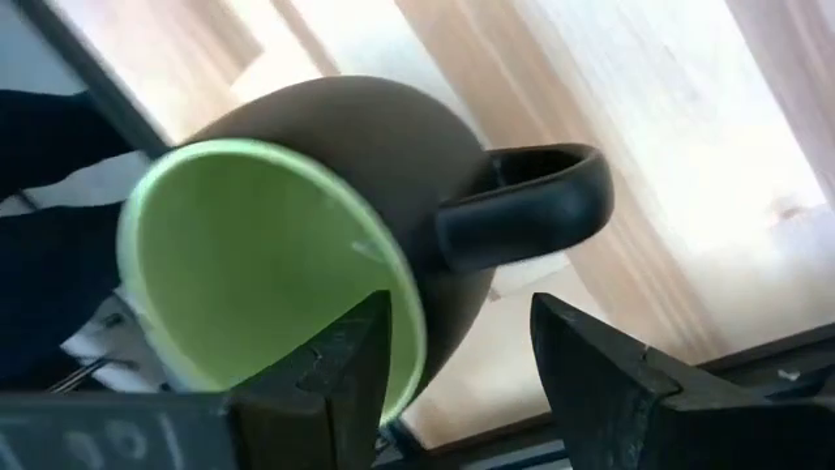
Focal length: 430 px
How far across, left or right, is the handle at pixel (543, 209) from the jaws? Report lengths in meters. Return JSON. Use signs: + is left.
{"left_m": -0.01}
